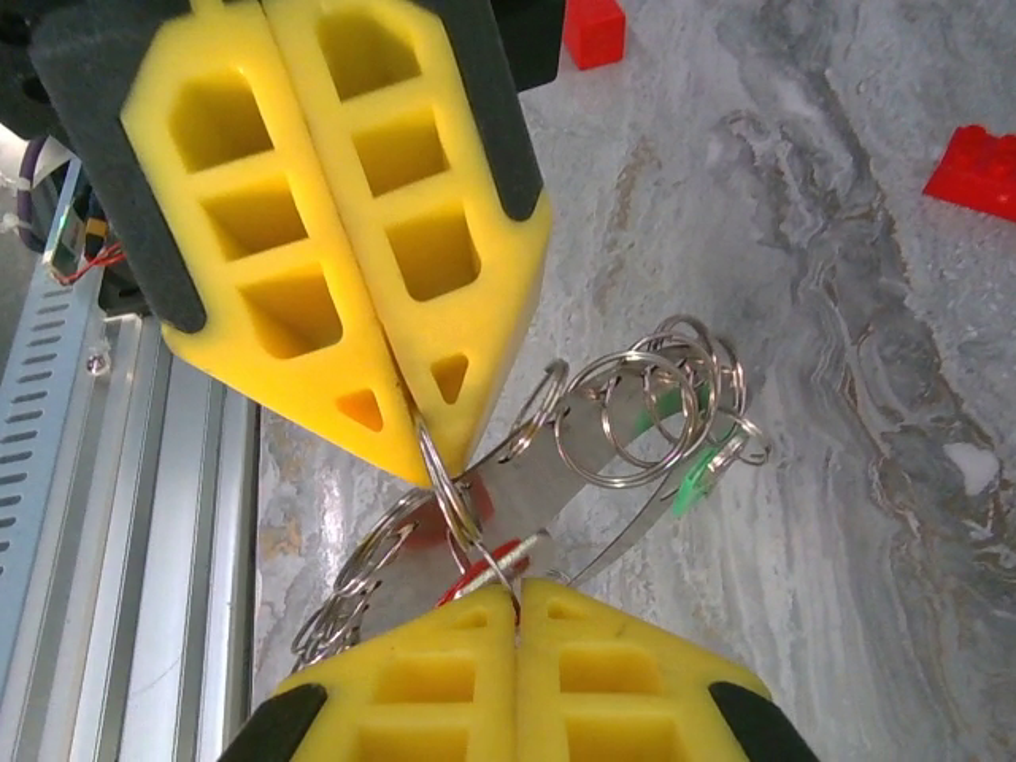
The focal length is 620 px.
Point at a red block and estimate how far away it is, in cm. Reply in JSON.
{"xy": [975, 175], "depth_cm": 29.3}
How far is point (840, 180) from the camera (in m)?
0.322
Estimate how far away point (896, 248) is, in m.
0.298
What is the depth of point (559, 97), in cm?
37.6
